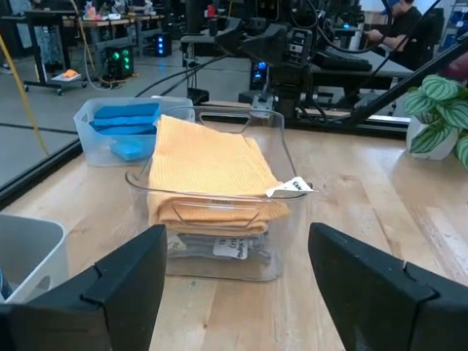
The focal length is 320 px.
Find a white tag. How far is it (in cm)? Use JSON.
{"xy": [230, 247], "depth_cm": 28.2}
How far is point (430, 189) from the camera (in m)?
0.489
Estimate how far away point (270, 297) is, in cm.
30.0
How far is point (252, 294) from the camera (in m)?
0.303
